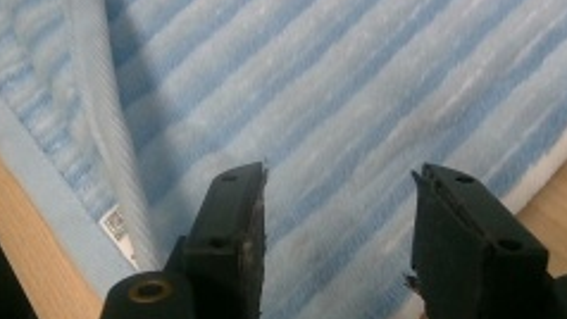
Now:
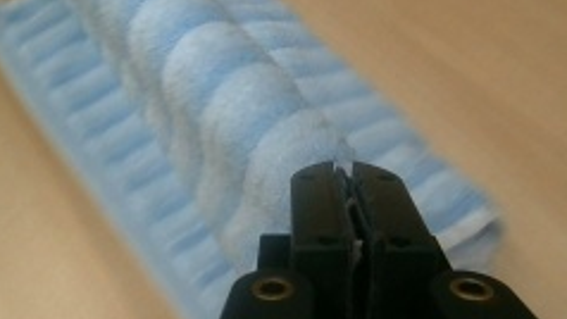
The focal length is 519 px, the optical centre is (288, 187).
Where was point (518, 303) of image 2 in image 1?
on the gripper
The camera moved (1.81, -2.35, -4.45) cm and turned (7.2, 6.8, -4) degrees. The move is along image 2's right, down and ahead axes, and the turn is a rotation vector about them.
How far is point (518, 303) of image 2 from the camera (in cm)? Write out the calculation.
Same point in image 1: it moves with the camera, so can't triangulate
Estimated depth ~ 7.0 cm
